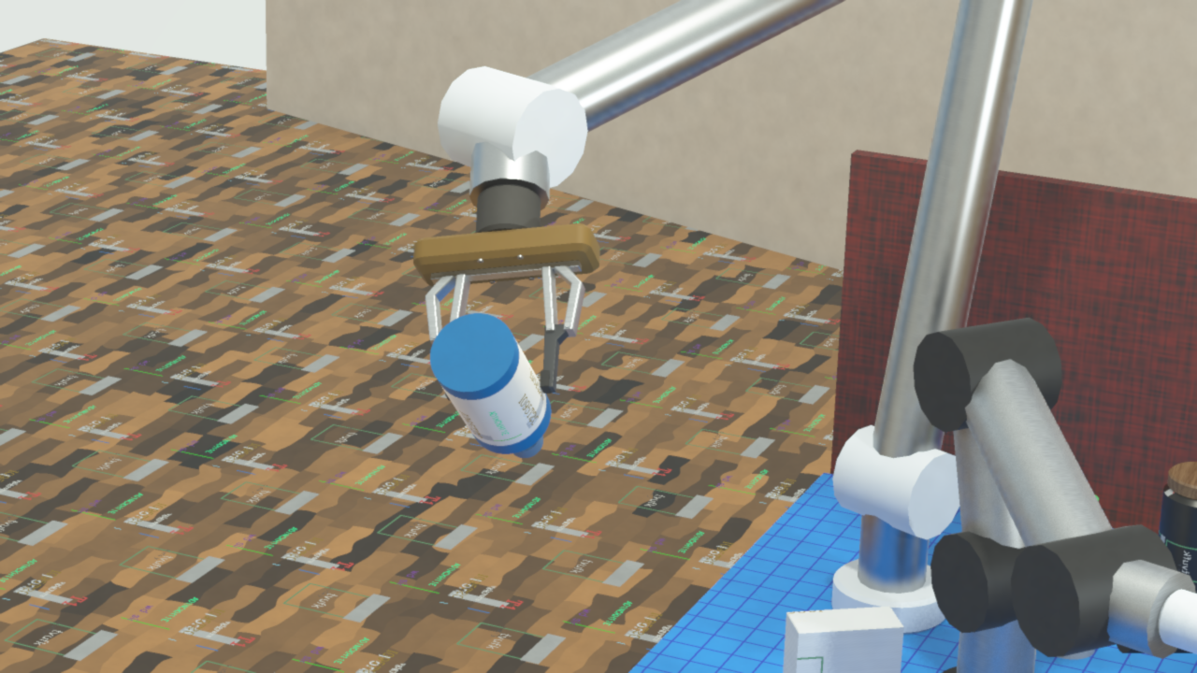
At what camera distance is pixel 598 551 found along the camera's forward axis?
4651 millimetres

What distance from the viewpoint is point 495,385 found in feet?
6.621

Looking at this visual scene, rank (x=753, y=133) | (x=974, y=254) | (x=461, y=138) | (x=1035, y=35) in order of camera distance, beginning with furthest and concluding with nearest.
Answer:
(x=753, y=133) > (x=1035, y=35) > (x=974, y=254) > (x=461, y=138)

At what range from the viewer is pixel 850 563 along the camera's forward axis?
260.8 centimetres

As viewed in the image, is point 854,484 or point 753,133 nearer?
point 854,484

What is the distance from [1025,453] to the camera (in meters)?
2.145

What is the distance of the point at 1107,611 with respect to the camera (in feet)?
6.540

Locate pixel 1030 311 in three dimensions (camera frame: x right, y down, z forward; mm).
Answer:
(470, -27, 2822)

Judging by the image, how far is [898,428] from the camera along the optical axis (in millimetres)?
2498

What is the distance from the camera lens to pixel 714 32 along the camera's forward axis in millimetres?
2261

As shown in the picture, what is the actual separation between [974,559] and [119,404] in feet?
10.690

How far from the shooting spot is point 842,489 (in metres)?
2.539

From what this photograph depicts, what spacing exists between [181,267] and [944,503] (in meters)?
3.811

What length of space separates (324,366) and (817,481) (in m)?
2.728

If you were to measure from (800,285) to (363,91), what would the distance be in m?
1.655

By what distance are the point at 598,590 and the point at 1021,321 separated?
2.271 m

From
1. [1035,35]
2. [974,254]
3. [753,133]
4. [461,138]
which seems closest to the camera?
[461,138]

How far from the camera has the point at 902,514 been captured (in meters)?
2.489

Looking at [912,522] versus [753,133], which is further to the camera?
[753,133]

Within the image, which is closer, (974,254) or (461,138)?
(461,138)

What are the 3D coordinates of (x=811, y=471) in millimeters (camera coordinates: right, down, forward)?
(413, 262, 5029)

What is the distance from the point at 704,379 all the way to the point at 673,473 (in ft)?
1.709

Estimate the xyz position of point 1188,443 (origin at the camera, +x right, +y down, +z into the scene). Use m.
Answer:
(0.635, 0.115, 2.793)
